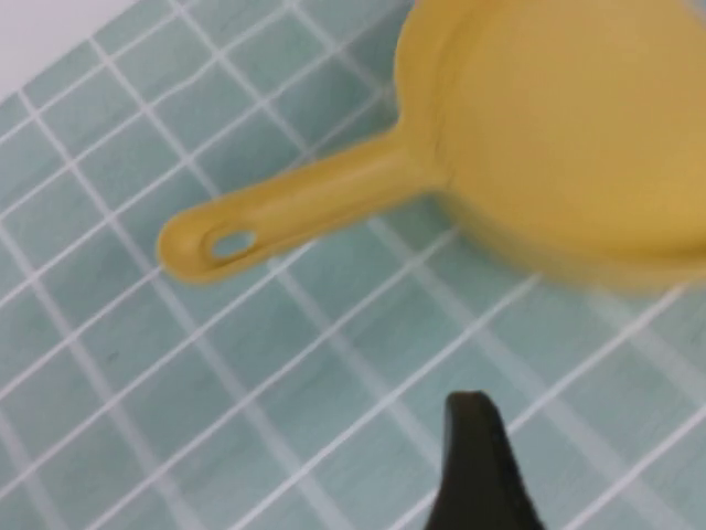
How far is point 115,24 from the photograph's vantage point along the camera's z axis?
411mm

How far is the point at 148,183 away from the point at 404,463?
0.20 m

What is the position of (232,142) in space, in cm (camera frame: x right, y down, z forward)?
(-6.3, -7.1, 36.0)

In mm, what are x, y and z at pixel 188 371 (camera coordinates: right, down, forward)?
(-77, 47, 319)

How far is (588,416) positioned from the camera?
0.28m

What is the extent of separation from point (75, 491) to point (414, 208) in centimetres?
20.8

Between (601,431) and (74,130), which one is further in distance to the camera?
(74,130)

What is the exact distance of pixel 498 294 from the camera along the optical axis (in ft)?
1.00

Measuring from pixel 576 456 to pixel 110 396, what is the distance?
21.3 cm

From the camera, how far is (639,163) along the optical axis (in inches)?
12.23

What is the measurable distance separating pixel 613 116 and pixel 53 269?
0.962 ft

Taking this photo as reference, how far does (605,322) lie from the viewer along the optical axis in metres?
0.29

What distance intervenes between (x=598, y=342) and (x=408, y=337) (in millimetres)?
82

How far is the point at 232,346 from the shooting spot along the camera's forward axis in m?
0.32

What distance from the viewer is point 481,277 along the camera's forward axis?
0.31 meters

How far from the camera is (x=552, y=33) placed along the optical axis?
0.34 meters

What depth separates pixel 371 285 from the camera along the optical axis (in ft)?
1.05

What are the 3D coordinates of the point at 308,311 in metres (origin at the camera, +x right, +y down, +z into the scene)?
(-0.020, 0.018, 0.320)

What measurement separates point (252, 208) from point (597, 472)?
0.18 meters

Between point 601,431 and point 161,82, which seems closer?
point 601,431
